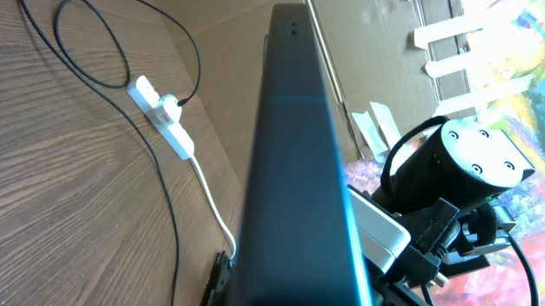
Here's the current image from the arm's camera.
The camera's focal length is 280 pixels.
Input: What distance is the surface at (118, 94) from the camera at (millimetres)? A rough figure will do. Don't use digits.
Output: Five hundred sixteen millimetres
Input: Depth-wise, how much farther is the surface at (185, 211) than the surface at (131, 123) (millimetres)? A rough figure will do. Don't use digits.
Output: Seventy-nine millimetres
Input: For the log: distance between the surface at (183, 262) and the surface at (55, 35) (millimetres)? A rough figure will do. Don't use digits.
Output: Four hundred twenty-two millimetres
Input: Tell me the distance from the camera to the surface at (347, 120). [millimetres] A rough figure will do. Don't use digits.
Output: Nine hundred seventy-four millimetres
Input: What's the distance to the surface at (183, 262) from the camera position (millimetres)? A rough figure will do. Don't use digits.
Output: Five hundred twenty millimetres
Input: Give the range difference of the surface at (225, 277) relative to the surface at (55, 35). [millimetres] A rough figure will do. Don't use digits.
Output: One hundred seventy-nine millimetres
